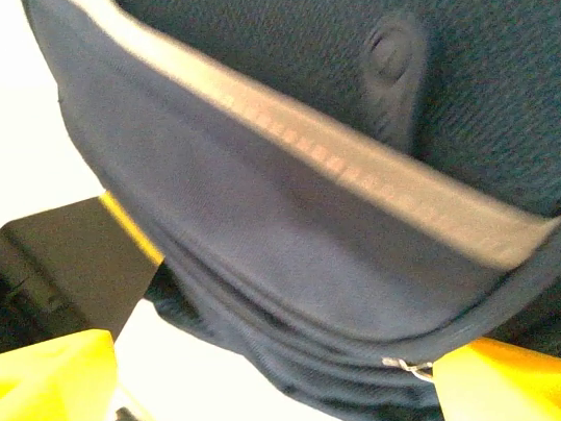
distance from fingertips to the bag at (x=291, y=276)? 1.7 centimetres from the fingertips.
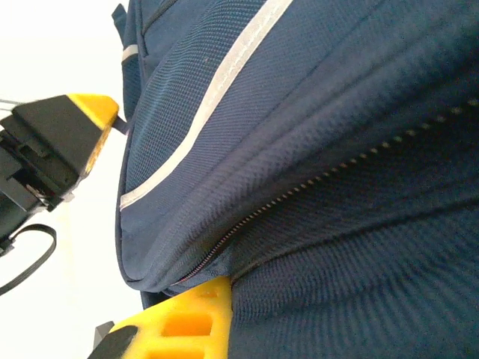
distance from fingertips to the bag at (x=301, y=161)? 5.3 centimetres from the fingertips.
